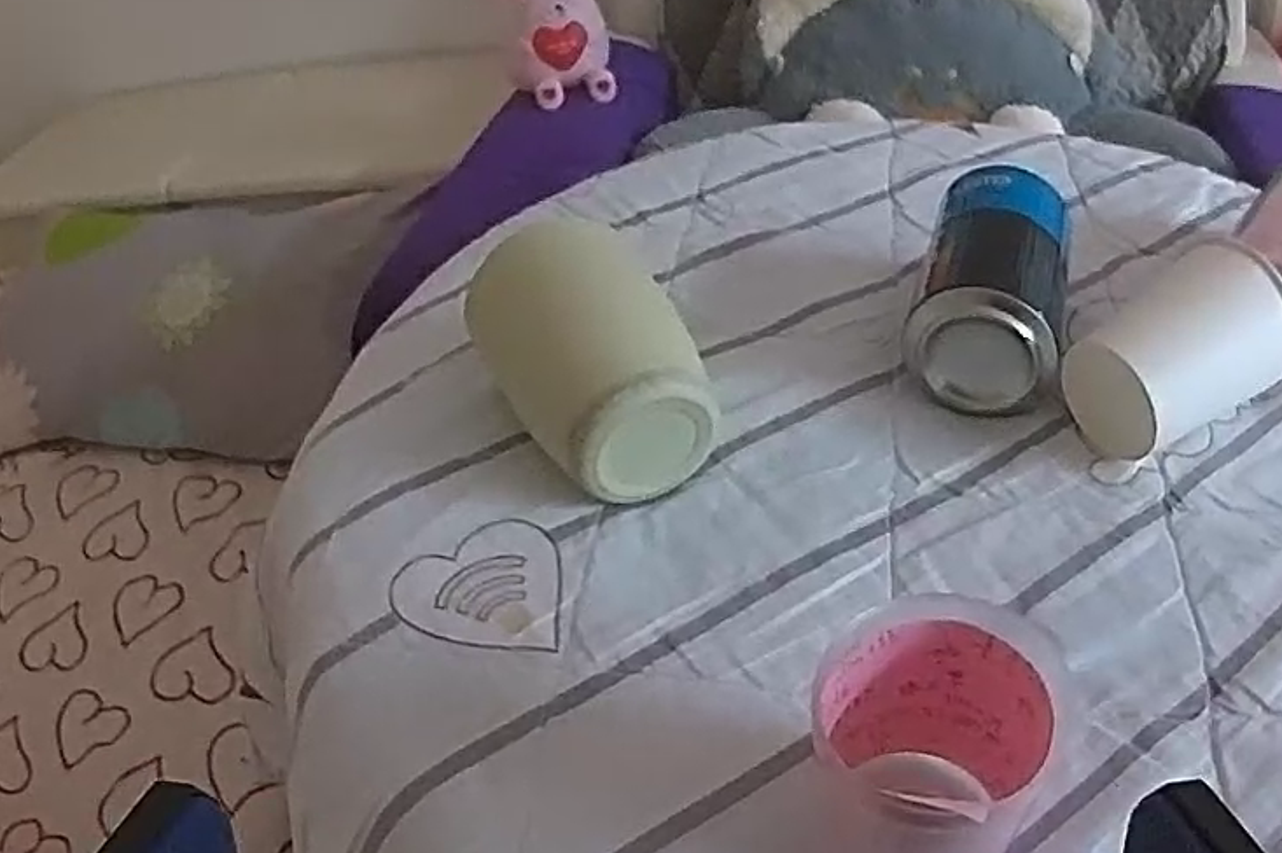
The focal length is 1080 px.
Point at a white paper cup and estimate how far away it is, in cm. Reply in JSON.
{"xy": [1179, 345], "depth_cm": 37.8}
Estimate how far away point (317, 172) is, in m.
1.256
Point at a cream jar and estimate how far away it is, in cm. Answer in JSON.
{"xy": [592, 355], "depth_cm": 38.5}
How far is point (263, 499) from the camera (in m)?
1.070
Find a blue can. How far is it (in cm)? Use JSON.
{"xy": [989, 284], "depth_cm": 40.2}
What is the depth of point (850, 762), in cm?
25.0
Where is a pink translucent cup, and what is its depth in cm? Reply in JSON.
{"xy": [933, 738], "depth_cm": 26.5}
